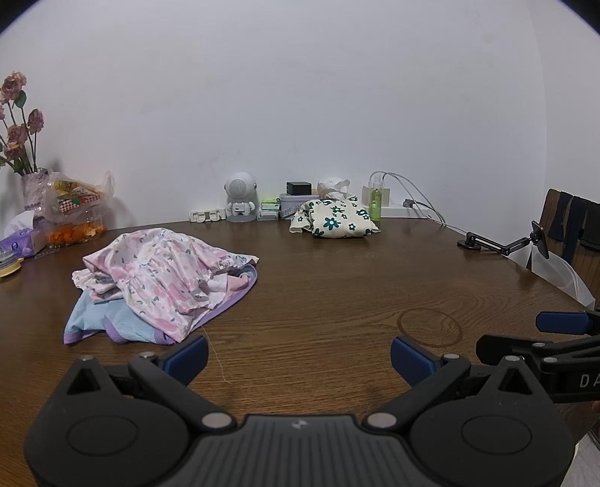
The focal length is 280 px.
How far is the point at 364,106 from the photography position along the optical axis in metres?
0.75

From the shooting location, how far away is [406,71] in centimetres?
72.1

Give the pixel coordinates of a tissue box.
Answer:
[21, 240]

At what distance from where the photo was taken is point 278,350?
0.25 metres

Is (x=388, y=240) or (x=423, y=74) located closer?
(x=388, y=240)

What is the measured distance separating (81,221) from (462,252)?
3.062 feet

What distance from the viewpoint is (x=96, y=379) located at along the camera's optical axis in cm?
6.4

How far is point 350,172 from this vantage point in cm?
80.3

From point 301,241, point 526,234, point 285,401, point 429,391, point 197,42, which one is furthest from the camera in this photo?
point 526,234

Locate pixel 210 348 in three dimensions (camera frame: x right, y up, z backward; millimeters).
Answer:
(-87, -100, -249)

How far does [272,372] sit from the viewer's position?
0.22 metres

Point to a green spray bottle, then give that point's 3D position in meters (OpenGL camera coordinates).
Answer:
(375, 204), at (0.207, 0.111, -0.753)

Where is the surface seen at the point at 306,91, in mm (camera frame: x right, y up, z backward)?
(18, 433, -718)

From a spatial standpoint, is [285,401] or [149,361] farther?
[285,401]

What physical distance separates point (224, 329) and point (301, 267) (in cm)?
18.5

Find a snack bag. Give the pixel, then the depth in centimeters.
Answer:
(78, 202), 57.5 centimeters

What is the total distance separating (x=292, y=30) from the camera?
2.131 ft

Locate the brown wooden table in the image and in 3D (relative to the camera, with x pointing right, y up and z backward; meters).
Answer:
(338, 293), at (0.051, -0.065, -0.359)

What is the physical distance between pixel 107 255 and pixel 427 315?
388mm

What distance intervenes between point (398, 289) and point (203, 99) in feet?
2.29

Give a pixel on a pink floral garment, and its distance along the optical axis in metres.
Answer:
(165, 274), 0.308 metres

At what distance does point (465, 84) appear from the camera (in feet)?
2.45
